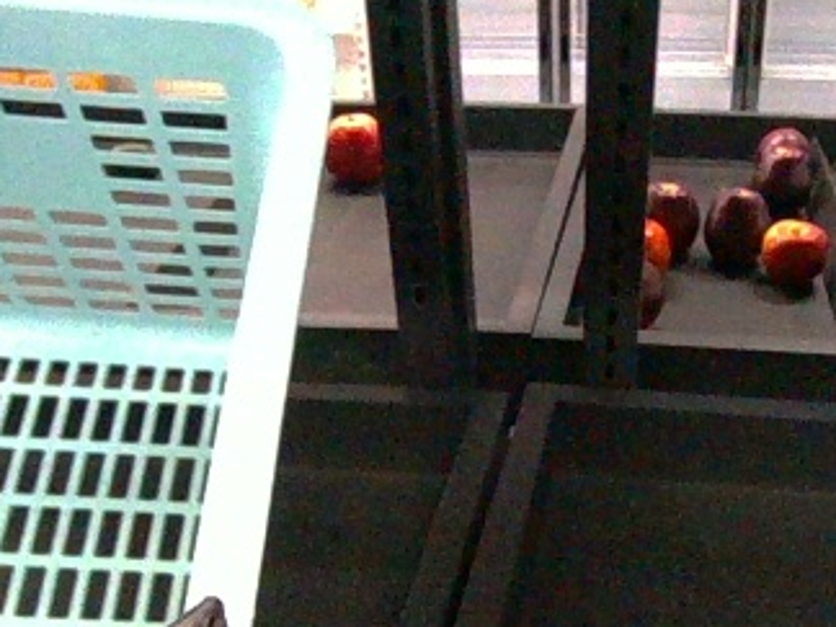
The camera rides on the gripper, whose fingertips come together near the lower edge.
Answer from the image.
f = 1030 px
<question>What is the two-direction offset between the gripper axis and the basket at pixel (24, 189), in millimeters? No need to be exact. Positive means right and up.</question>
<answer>[-220, -63]</answer>
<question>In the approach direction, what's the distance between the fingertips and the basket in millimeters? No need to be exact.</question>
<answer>316</answer>
